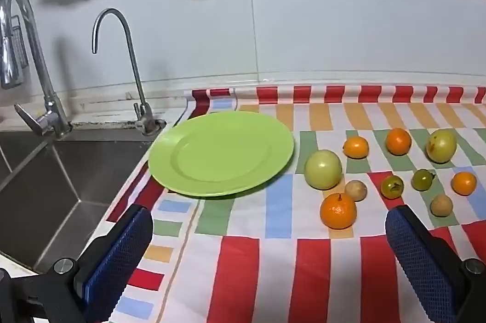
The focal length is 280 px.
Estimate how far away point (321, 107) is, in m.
0.551
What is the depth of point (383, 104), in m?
0.550
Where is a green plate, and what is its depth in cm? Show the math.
Location: (222, 153)
Edges: (149, 164), (294, 142)
Span in pixels = sqrt((294 - 149)^2 + (164 - 142)^2) = 147 px
Real span: about 21.9 cm
Depth = focal length * real span / span in pixels = 280 * 21.9 / 147 = 41.7 cm
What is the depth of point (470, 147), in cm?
39.4
